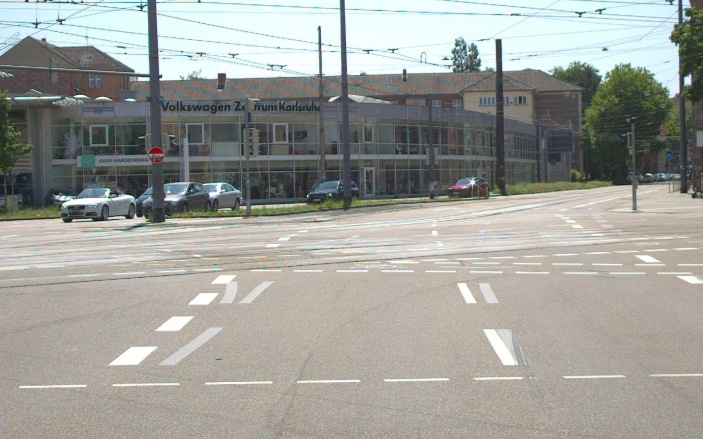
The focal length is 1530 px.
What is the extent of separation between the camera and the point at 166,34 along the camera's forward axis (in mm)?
55659

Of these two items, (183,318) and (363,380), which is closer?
(363,380)

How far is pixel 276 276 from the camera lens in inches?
902

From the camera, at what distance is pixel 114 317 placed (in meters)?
17.3

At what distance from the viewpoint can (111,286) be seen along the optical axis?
21.4 m

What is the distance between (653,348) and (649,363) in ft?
4.39

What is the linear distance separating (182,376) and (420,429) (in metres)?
3.25

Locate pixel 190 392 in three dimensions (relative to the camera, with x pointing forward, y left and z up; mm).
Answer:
(11463, 1202, -1285)

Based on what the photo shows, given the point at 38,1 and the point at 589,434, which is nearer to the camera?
the point at 589,434

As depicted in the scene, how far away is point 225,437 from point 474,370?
3.82 meters

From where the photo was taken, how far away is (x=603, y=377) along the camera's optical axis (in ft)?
39.9

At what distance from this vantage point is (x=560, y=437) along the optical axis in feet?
30.6

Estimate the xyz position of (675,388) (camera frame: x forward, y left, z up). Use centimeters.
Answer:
(1162, -245, -127)

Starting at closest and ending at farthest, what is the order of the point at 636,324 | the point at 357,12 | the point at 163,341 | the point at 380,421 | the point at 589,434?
the point at 589,434
the point at 380,421
the point at 163,341
the point at 636,324
the point at 357,12

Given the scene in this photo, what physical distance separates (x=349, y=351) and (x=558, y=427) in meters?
4.72

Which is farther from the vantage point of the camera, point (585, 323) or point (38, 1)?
point (38, 1)

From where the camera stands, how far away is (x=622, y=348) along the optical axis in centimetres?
1444

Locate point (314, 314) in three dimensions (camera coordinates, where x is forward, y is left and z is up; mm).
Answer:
(17688, 431, -1086)

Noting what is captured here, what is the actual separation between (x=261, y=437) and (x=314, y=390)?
2.29m

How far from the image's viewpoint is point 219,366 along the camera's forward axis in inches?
513

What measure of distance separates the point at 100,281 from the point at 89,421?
488 inches

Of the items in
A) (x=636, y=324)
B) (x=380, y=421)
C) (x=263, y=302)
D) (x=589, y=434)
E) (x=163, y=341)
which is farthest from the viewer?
(x=263, y=302)

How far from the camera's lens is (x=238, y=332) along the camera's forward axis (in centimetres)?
1570
